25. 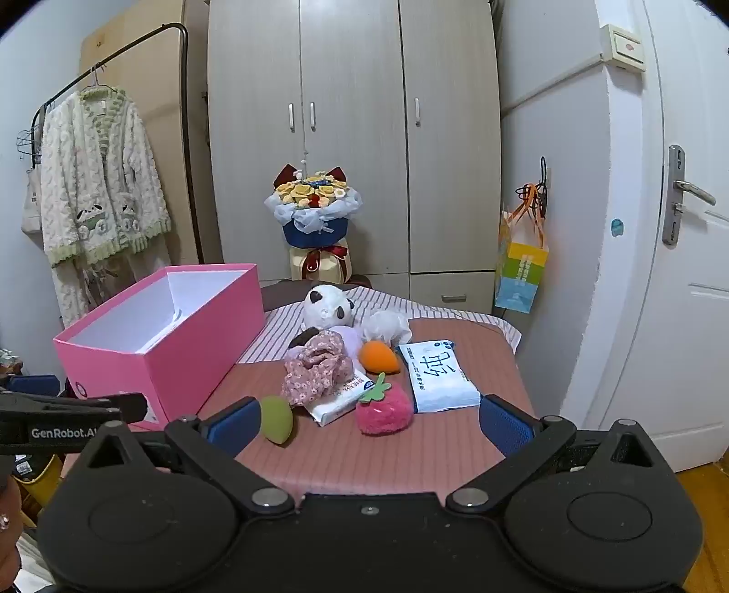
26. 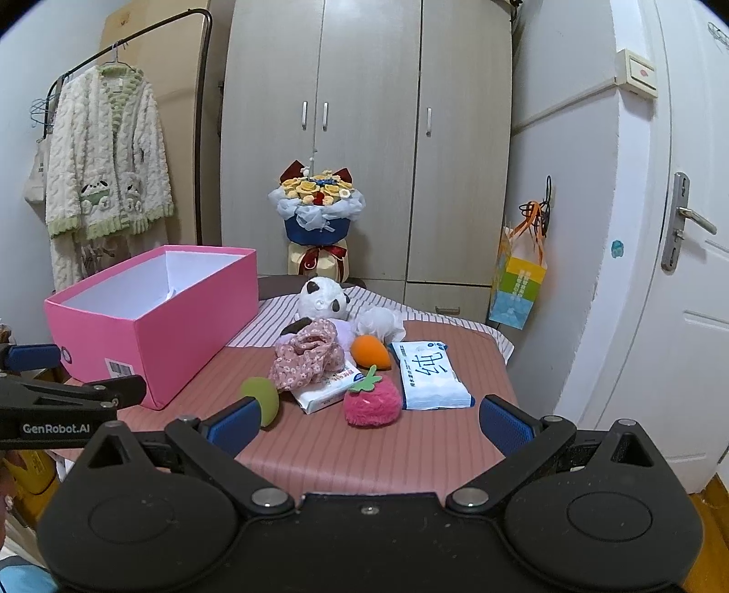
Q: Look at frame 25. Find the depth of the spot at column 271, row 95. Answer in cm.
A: 95.2 cm, roughly.
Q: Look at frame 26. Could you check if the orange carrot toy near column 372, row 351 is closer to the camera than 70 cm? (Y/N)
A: Y
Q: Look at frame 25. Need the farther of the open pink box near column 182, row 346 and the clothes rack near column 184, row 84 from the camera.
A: Looks like the clothes rack.
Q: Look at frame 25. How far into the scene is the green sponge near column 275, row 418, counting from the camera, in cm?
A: Roughly 32.5 cm from the viewpoint.
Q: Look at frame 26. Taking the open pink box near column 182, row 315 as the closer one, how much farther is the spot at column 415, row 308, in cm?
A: It's 96.7 cm farther away.
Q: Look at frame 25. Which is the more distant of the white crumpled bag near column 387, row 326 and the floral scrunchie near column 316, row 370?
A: The white crumpled bag, I'd say.
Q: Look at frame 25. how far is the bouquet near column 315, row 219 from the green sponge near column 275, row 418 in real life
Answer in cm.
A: It's about 67.9 cm.
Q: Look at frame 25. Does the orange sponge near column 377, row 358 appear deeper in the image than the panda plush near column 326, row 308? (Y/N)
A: N
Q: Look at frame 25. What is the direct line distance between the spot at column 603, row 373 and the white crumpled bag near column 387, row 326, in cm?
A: About 58.7 cm apart.
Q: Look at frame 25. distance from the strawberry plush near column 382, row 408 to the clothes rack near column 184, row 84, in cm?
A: About 105.8 cm, straight-line.
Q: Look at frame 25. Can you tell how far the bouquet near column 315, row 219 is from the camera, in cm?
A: Approximately 88.8 cm.
